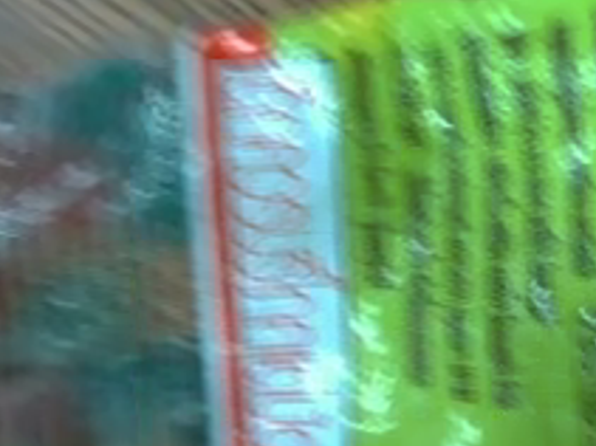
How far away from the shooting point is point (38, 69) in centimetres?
12.8

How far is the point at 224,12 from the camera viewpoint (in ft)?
0.41

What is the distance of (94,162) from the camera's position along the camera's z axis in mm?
129

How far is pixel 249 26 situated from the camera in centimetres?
12.4

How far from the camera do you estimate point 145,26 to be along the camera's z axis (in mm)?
126

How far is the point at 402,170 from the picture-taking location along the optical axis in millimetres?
110

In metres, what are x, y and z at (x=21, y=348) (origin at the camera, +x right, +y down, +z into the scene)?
(-0.036, 0.017, 0.133)

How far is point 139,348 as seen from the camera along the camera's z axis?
0.13 m

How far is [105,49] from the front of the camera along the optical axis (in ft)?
0.41

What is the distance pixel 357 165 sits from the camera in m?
0.11
